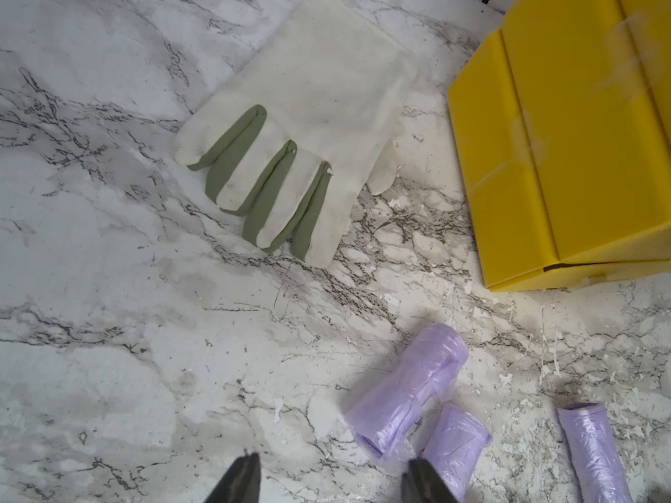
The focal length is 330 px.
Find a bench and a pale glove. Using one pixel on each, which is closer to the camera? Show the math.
Bench: at (58, 291), depth ≈ 20.9 cm
Pale glove: at (310, 114), depth ≈ 28.5 cm
Depths: 20.9 < 28.5
Closer: bench
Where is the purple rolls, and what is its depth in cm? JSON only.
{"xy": [412, 387], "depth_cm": 22.7}
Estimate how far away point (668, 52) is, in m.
0.177
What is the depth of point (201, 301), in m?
0.231
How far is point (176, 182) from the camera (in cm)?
24.6
